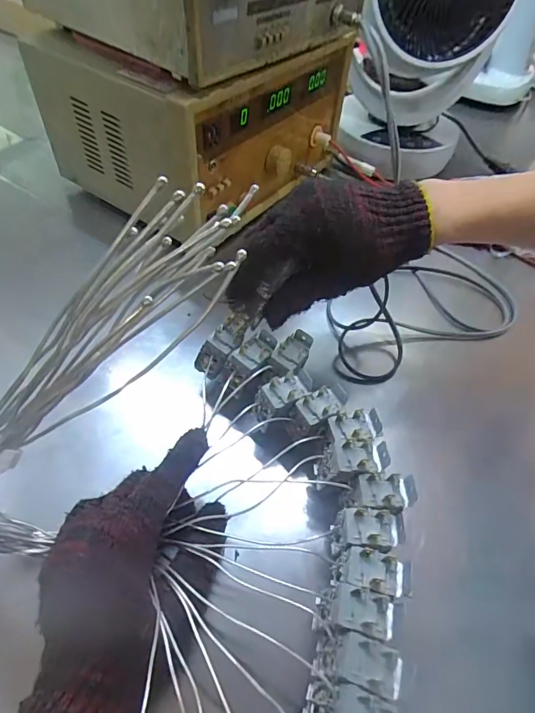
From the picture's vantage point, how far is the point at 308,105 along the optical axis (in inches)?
23.21

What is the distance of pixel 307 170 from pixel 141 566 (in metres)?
0.54

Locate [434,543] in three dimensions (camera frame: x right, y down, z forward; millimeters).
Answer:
(201, 227, 526)

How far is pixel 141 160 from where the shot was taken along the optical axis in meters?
0.47

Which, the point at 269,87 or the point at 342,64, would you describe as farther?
the point at 342,64

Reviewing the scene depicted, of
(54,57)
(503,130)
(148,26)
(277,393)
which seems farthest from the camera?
(503,130)

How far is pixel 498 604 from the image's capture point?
487mm

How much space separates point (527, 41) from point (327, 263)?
2.934 feet

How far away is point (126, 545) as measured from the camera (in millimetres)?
250

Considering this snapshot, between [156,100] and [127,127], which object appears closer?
[156,100]

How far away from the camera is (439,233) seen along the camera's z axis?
0.33 metres

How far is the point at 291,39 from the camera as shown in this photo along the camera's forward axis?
44.2 cm

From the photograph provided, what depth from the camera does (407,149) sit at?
0.64 m

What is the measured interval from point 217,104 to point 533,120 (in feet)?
2.63

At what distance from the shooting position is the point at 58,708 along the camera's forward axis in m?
0.22

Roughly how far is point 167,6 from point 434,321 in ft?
1.37

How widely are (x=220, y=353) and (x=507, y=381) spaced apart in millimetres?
400

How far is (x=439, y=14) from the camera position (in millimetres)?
567

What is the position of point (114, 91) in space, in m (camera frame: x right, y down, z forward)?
(-0.151, -0.261, 0.429)

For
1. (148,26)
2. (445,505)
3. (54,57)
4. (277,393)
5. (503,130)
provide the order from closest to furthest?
(277,393) → (148,26) → (54,57) → (445,505) → (503,130)

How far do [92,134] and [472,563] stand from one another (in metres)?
0.66

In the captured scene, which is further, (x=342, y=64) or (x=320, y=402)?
(x=342, y=64)

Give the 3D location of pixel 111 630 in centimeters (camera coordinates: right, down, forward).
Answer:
(-8.4, 14.8, 23.4)
